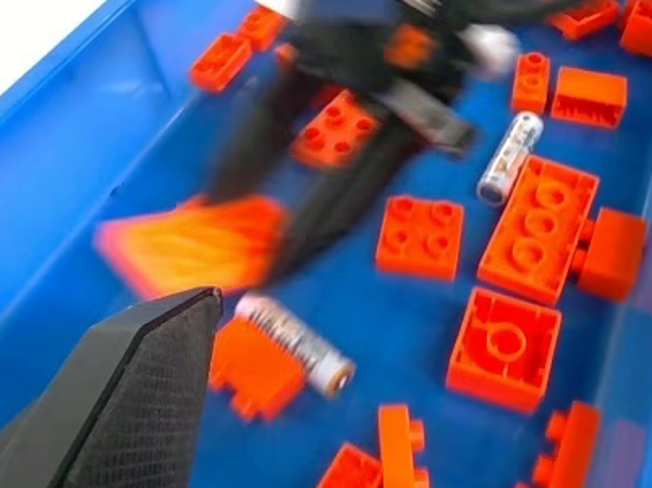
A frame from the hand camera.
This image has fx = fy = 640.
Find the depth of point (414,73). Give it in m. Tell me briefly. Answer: 0.169 m.
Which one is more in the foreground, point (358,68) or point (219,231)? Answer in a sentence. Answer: That would be point (358,68).
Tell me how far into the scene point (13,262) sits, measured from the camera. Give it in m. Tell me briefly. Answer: 0.231 m.
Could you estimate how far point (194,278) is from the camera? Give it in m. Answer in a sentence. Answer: I'd estimate 0.194 m.
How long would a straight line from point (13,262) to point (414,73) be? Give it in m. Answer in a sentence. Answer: It's about 0.155 m.
